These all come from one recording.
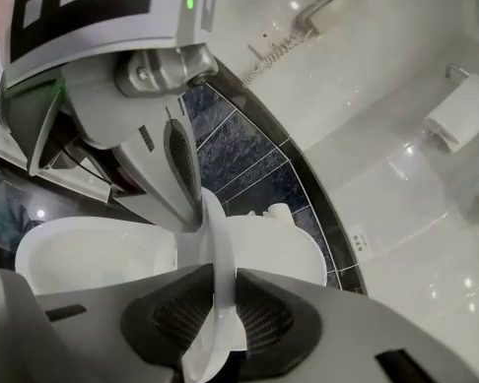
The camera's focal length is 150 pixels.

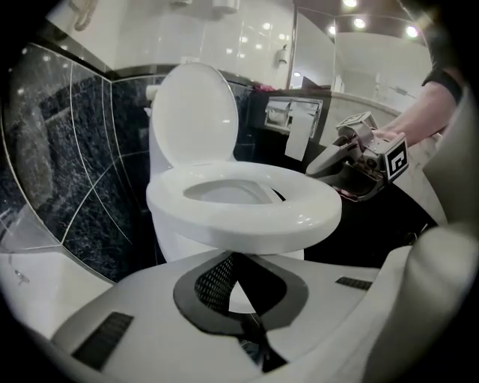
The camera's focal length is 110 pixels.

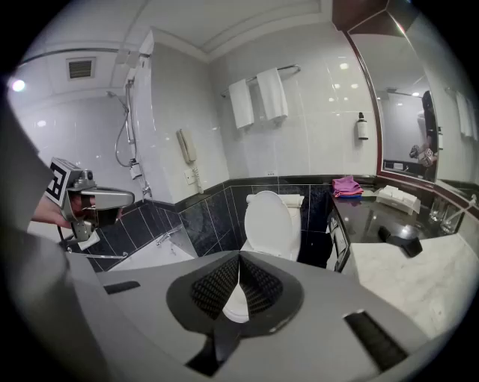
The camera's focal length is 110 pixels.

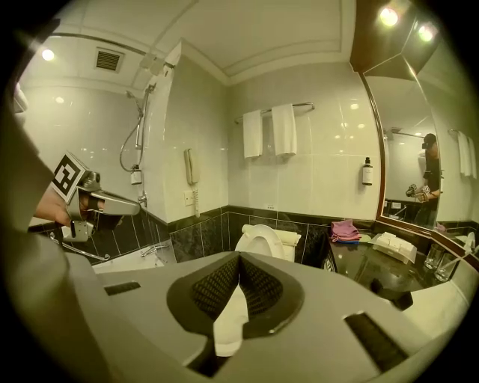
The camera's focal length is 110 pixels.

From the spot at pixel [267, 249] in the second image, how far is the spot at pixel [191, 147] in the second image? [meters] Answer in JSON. {"estimate_m": 0.46}
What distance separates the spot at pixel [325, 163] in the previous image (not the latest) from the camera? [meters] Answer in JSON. {"estimate_m": 0.63}
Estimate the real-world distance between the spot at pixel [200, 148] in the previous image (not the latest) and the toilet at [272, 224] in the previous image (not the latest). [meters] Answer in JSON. {"estimate_m": 0.74}
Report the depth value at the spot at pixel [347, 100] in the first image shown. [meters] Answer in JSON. {"estimate_m": 0.43}
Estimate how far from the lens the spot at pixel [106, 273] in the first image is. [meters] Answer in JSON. {"estimate_m": 0.39}
